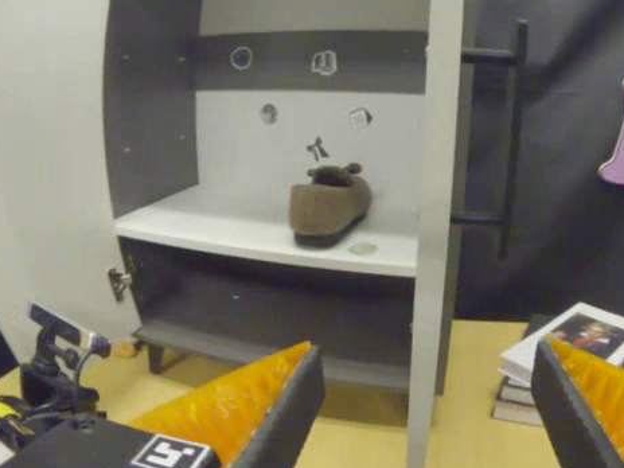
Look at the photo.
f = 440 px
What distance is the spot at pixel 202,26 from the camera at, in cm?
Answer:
It's roughly 74.4 centimeters from the lens.
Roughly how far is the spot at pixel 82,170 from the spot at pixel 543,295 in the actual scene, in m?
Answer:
They're about 1.058 meters apart.
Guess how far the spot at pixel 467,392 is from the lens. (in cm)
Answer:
The depth is 70.1 centimeters.
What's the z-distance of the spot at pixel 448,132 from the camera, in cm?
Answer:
Depth: 18.0 centimeters.
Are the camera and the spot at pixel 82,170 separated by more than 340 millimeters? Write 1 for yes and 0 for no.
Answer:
1
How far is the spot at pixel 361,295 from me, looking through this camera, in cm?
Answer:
It's 78.7 centimeters away.
